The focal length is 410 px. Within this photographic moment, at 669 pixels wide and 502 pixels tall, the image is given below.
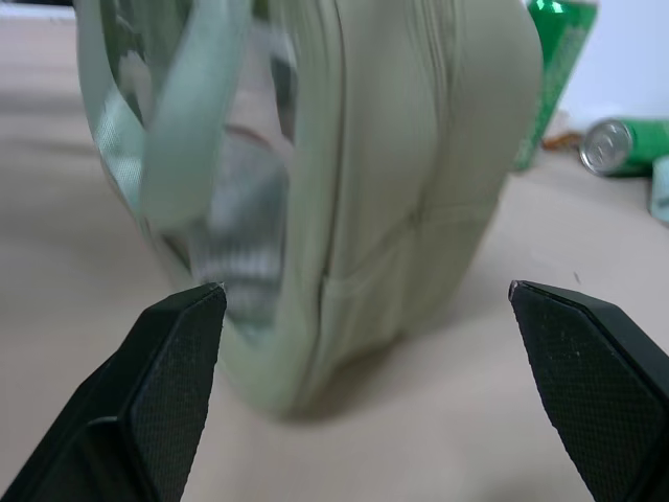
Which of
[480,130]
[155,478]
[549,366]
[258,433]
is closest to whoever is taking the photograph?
[155,478]

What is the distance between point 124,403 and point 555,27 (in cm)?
39.0

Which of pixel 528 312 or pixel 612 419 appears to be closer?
pixel 612 419

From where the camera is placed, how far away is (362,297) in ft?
0.410

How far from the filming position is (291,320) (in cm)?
12.4

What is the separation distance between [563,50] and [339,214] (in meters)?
0.330

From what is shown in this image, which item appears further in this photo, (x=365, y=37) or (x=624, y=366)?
(x=365, y=37)

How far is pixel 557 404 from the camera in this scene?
8.2 centimetres

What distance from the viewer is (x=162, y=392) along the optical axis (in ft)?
0.212

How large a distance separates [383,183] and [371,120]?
15 mm

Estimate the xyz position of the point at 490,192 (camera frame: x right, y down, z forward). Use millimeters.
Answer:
(51, -19, 130)

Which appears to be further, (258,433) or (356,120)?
(258,433)

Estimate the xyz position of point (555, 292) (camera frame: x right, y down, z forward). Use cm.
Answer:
(4.7, 0.8, 8.6)

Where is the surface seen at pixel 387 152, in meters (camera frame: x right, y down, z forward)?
(0.014, -0.024, 0.098)

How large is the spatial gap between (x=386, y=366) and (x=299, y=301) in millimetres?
82

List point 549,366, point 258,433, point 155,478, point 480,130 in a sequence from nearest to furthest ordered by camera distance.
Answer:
point 155,478, point 549,366, point 480,130, point 258,433

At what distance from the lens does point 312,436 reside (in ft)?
0.496

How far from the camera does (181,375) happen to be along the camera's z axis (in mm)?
72

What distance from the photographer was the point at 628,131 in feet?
1.306

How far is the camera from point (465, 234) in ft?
0.458

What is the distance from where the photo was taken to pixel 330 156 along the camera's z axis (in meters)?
0.096

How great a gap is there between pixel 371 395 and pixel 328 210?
9.9 cm

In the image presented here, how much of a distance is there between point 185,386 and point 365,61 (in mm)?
76
